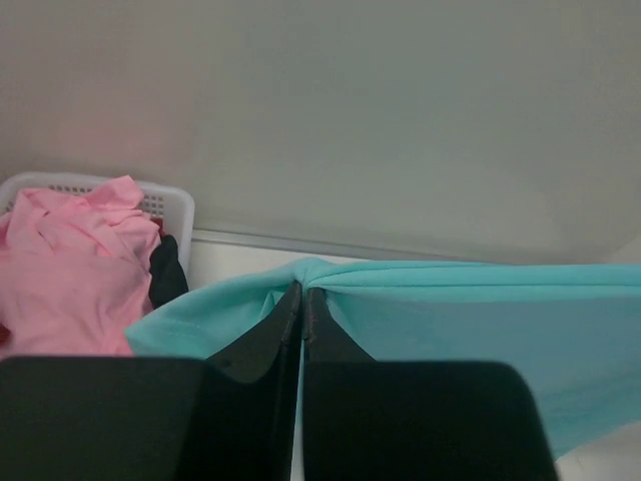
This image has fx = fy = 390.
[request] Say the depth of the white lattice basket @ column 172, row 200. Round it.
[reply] 62 cm
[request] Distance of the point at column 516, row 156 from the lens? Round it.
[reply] 62 cm
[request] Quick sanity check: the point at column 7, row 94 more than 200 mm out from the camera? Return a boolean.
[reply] True
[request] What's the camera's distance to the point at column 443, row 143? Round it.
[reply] 59 cm
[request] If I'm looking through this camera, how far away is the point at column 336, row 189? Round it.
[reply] 66 cm
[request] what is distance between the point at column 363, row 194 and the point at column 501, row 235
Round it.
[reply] 32 cm
